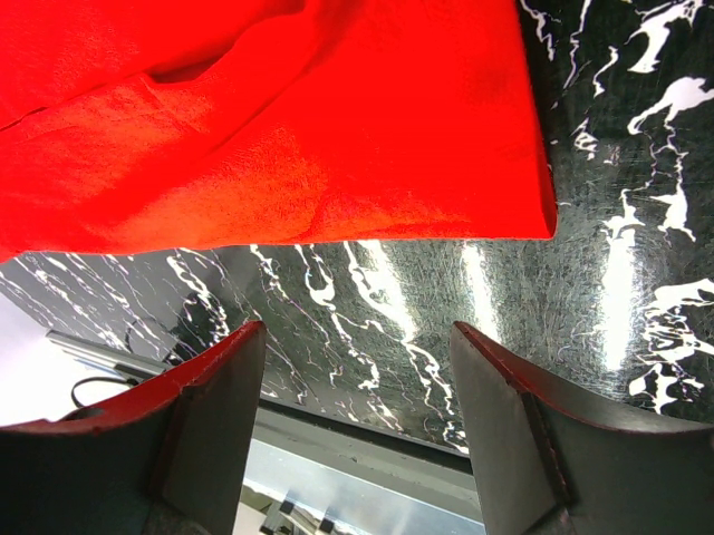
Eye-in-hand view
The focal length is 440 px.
the spot at pixel (508, 98) z-depth (cm):
12.6
farthest of the spot at pixel (566, 158) and the spot at pixel (94, 140):
spot at pixel (94, 140)
the spot at pixel (654, 304) or the spot at pixel (25, 88) farther away:
spot at pixel (25, 88)
range to the spot at pixel (199, 315) (cm):
38.4
true distance the spot at pixel (566, 158) to the spot at pixel (199, 315) (cm):
32.9
